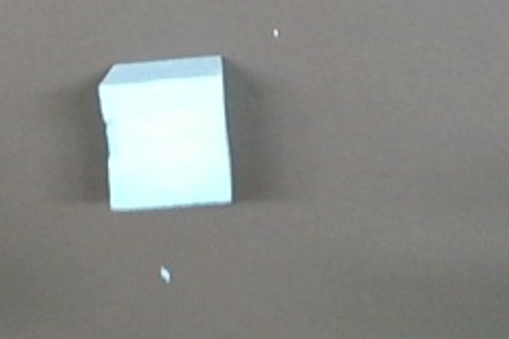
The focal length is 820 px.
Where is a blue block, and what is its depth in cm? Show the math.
Pixel: (166, 134)
Edges: (107, 138), (230, 129)
Size in the image = √((230 − 107)² + (138 − 129)²) = 123 px
Real size ≈ 5.7 cm
Distance = focal length × real size ÷ size in the image = 820 × 5.7 ÷ 123 = 38.0 cm
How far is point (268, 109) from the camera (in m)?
0.441
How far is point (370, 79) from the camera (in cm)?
43.5
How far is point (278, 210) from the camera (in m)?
0.453
